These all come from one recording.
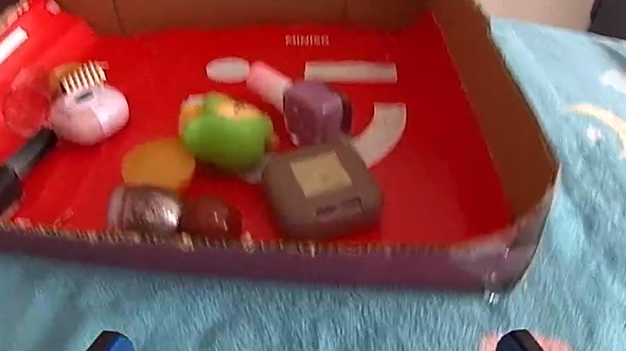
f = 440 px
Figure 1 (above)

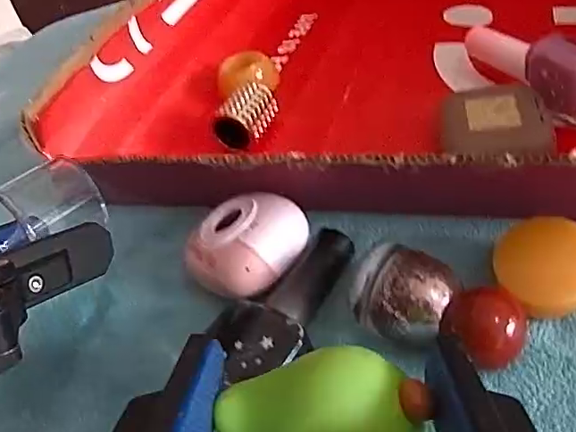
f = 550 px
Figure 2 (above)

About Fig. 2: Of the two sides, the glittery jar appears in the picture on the right.
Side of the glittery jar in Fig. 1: left.
